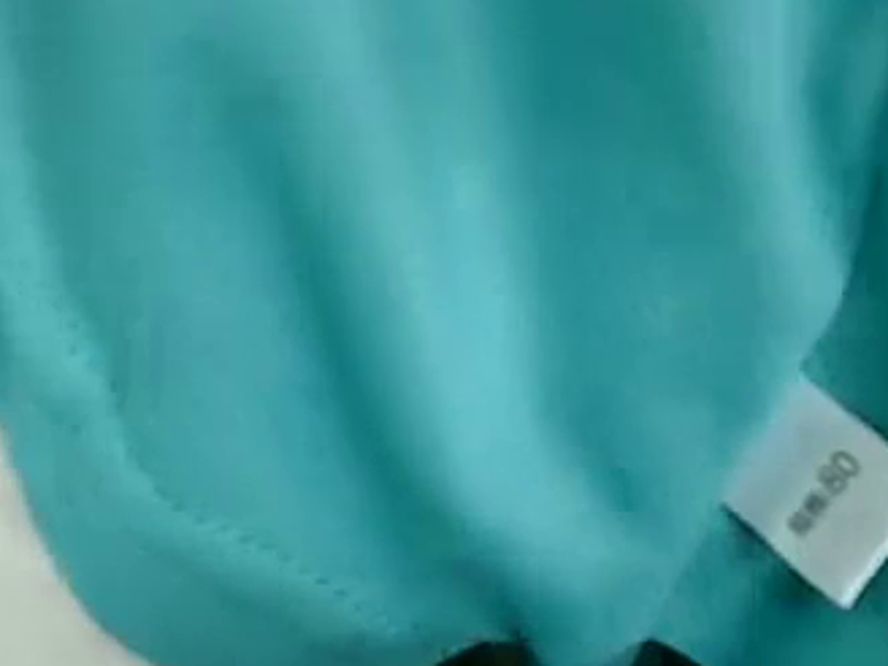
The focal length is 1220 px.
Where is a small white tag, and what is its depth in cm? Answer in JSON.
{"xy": [827, 491], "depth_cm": 12.7}
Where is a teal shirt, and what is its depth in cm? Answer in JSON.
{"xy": [380, 228], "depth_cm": 12.1}
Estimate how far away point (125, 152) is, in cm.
12.1
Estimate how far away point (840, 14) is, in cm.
11.7
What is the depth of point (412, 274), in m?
0.12
